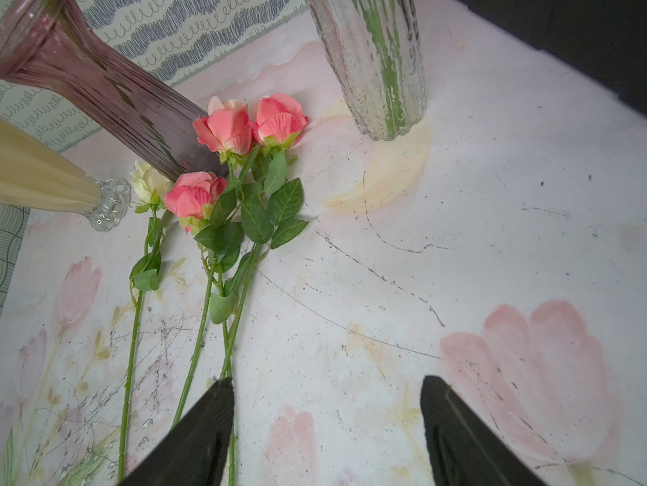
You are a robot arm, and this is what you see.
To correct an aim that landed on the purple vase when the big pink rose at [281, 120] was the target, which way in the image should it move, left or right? right
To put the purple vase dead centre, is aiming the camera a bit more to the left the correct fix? yes
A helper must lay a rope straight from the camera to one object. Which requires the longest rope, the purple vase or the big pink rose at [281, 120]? the big pink rose
